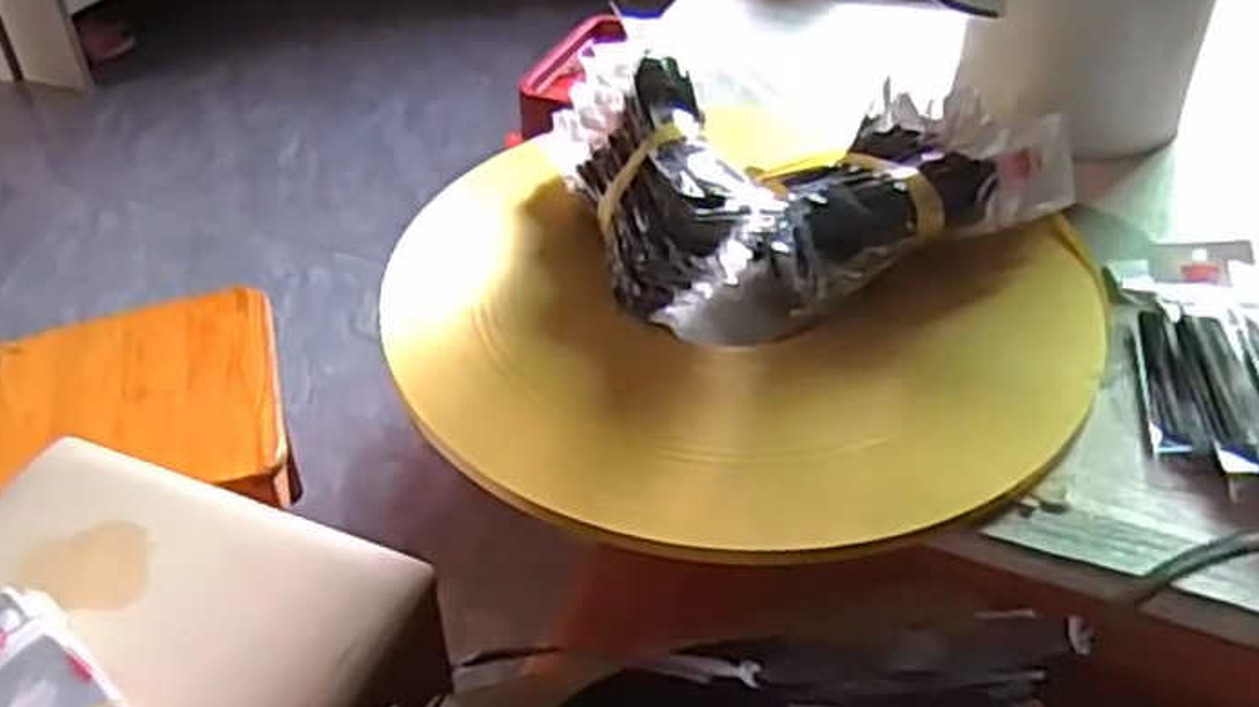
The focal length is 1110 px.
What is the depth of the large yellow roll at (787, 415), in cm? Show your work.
Edges: (379, 293), (1098, 397)
Real size ≈ 40.6 cm
Size in pixels = √((1098 - 379)² + (397 - 293)²) = 726 px
Distance from the camera = focal length · real size / size in pixels = 1110 · 40.6 / 726 = 62.1 cm
